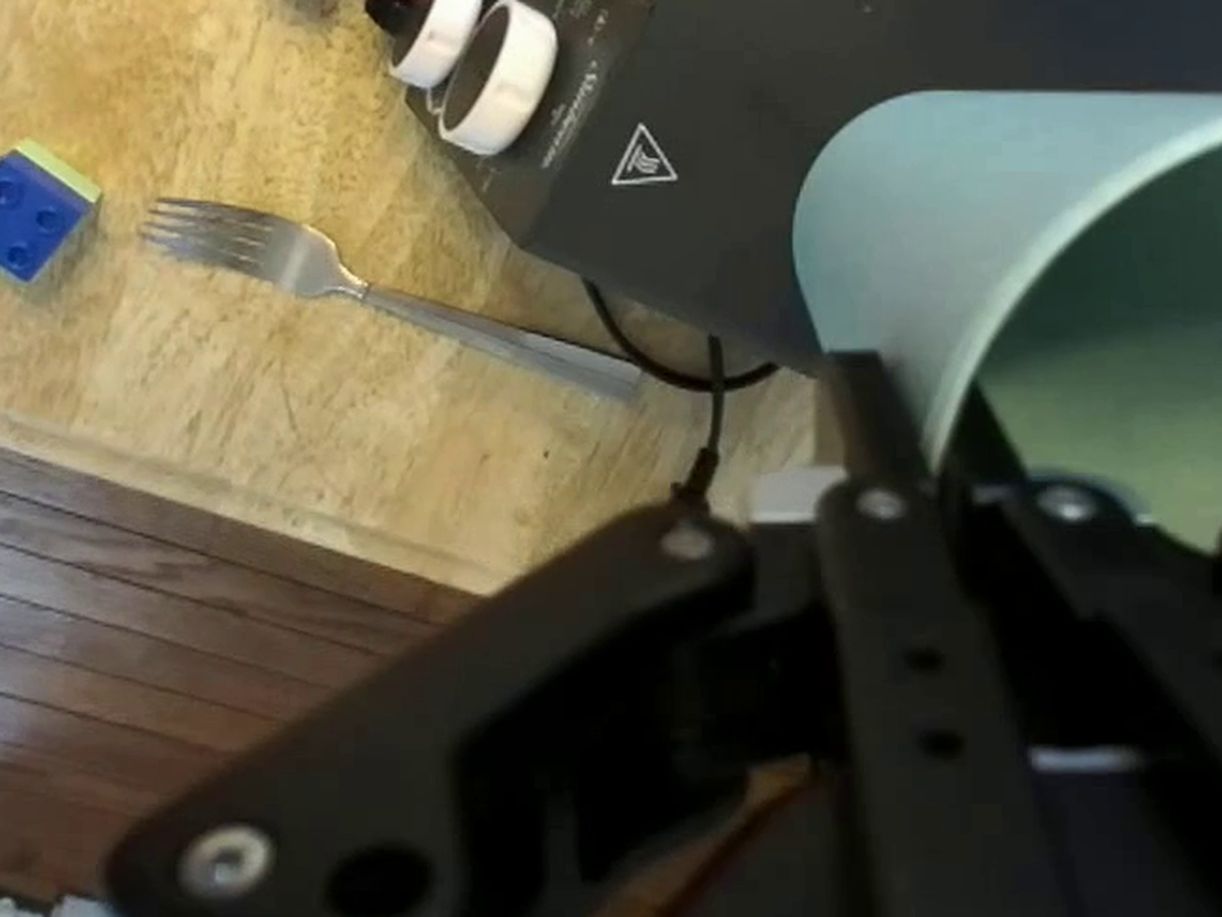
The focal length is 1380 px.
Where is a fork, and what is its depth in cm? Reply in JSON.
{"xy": [241, 241], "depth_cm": 52.1}
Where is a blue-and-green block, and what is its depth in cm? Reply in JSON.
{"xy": [32, 198], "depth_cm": 46.7}
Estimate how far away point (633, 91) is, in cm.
33.3
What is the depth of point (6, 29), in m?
0.49
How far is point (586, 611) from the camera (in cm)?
11.1
